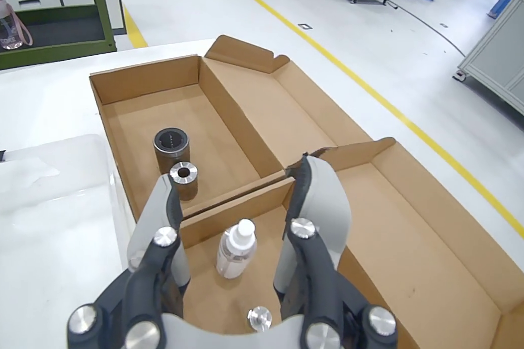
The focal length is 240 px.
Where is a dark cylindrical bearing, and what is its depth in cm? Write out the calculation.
Position in the image: (170, 141)
Endpoints: (167, 127), (175, 163)
Size in pixels = sqrt((175 - 167)^2 + (163 - 127)^2) = 37 px
Actual size ≈ 5.6 cm
Distance = focal length * actual size / size in pixels = 240 * 5.6 / 37 = 36.3 cm
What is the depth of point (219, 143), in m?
0.444
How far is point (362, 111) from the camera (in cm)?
153.9
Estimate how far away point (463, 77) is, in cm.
204.2
